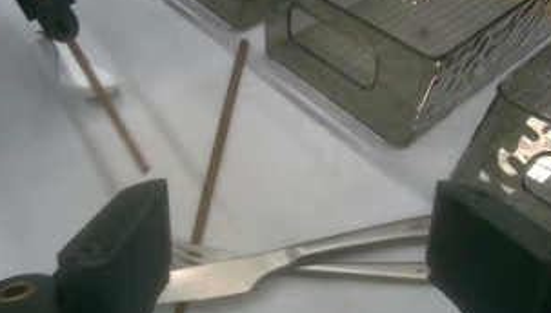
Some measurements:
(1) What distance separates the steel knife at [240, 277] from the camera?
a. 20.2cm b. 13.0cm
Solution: a.
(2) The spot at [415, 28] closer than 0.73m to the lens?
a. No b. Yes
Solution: b.
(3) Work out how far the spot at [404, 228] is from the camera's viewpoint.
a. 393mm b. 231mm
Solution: b.
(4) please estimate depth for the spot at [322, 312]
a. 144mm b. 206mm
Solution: b.
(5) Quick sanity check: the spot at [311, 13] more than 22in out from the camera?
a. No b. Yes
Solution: a.
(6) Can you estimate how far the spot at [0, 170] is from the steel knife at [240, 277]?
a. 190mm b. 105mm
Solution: a.
